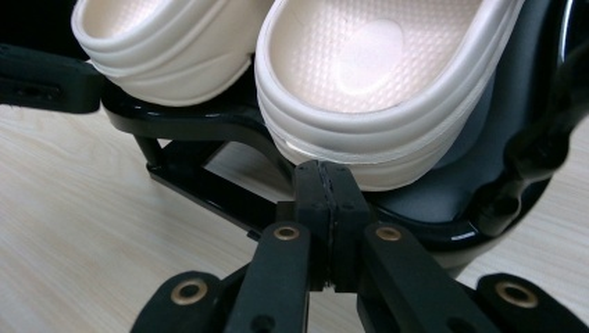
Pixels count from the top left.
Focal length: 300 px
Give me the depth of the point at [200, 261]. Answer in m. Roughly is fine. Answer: 0.23 metres.
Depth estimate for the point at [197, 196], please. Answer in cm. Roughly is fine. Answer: 26 centimetres.
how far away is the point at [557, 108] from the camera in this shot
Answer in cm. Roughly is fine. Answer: 8 centimetres.
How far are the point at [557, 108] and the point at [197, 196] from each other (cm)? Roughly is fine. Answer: 24 centimetres.
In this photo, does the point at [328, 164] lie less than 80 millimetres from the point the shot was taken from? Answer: No.
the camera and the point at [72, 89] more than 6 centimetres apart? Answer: Yes.
